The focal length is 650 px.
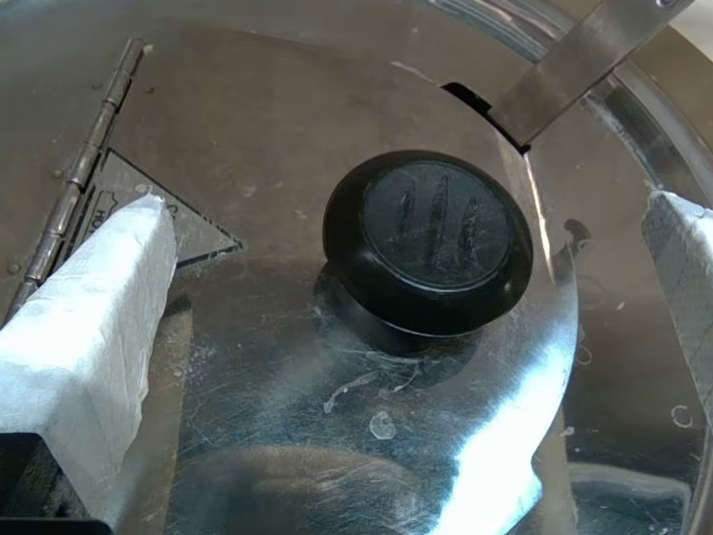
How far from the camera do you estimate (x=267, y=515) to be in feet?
0.416

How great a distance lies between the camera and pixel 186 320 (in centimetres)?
14.7

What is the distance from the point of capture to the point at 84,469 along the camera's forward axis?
0.087 metres

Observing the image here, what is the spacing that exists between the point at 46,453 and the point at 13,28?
0.455ft

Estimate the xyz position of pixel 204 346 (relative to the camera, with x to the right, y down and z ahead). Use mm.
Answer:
(-34, 18, 144)

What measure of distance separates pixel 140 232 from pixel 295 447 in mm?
55

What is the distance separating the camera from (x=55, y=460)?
7.9 centimetres

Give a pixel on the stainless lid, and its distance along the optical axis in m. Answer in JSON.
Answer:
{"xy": [276, 442], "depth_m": 0.135}

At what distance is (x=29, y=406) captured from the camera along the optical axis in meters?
0.079

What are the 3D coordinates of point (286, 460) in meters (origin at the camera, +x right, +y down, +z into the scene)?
(-0.014, 0.040, 0.134)

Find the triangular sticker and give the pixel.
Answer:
(195, 234)

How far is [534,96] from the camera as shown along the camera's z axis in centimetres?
17.6

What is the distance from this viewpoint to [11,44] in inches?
6.62

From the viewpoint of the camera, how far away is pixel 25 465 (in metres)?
0.072
